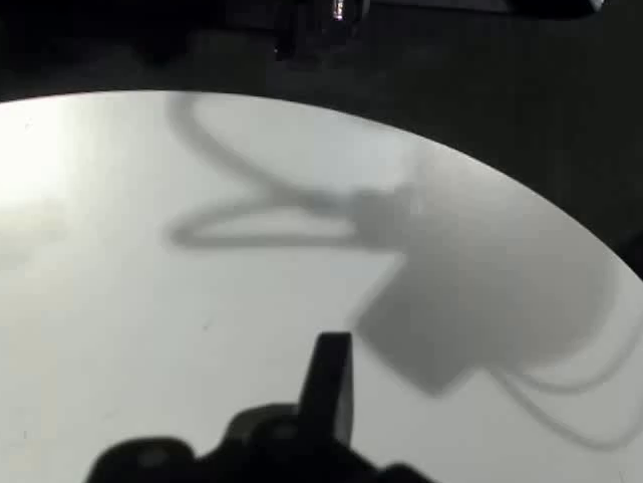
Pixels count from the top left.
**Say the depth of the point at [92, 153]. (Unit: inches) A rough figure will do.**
about 18 in

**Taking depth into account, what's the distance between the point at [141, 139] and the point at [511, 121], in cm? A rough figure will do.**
about 96 cm

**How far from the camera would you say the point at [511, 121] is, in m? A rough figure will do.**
about 1.30 m

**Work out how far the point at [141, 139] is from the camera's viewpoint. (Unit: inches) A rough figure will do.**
about 18 in

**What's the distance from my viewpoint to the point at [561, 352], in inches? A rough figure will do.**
about 21 in

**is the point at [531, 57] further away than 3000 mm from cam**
no

